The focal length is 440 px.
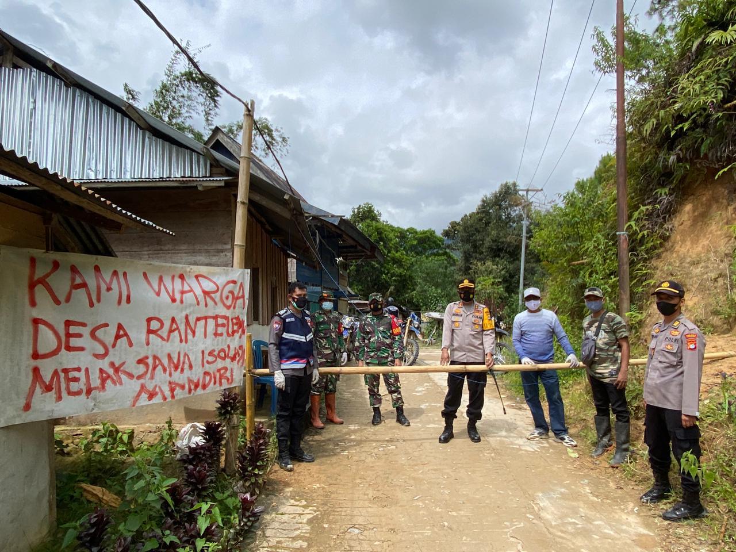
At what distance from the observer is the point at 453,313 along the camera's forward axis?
17.8 ft

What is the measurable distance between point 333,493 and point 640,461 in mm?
3031

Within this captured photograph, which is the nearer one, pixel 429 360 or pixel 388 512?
pixel 388 512

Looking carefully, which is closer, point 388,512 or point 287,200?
point 388,512

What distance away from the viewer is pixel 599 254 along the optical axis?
7621 millimetres

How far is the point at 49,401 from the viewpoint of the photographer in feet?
9.11

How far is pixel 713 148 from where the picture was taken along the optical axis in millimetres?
6043

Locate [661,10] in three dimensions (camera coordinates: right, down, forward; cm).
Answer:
(470, -426, 708)

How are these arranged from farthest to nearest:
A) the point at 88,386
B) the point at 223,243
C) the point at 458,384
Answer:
the point at 223,243 → the point at 458,384 → the point at 88,386

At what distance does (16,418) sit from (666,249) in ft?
26.0

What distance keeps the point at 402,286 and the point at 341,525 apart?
2805 centimetres

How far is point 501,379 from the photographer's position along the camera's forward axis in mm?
10008

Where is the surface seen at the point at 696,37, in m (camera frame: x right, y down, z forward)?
(4.61, -3.35, 6.21)

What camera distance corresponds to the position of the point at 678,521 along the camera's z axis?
3.40 meters

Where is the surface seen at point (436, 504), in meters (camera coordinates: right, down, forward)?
(0.59, 1.97, 3.80)

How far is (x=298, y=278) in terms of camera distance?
11.3 meters

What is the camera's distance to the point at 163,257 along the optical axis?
250 inches

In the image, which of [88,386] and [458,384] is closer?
[88,386]

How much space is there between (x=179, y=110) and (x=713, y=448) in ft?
67.9

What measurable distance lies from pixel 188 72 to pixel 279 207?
1461 cm

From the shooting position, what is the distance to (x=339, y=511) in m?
3.70

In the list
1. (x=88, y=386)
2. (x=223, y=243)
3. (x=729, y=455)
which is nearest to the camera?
(x=88, y=386)

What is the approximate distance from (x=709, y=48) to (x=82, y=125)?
351 inches
